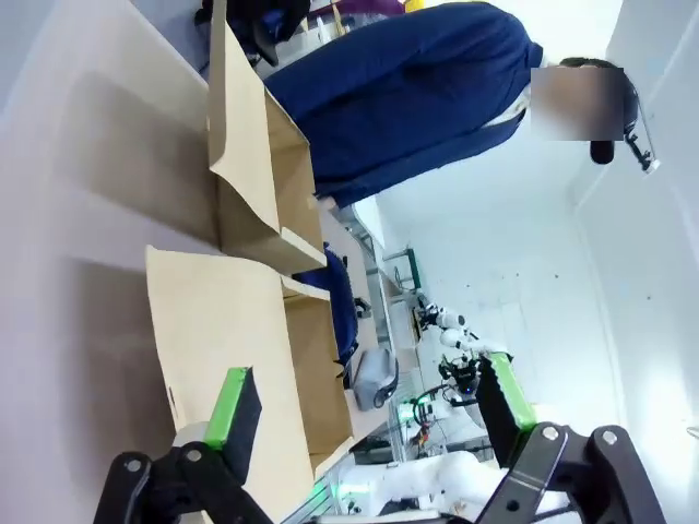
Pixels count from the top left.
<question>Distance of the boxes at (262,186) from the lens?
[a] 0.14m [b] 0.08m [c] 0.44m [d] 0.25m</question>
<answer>c</answer>
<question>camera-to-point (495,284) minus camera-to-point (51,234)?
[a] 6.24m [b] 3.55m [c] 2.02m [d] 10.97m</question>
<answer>b</answer>
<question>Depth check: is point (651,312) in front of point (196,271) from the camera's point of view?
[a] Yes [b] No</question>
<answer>b</answer>
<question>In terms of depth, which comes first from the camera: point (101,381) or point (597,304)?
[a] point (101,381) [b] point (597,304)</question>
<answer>a</answer>
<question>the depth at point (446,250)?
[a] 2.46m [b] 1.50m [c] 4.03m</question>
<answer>c</answer>
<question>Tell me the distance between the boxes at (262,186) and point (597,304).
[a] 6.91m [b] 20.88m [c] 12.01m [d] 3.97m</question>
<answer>d</answer>
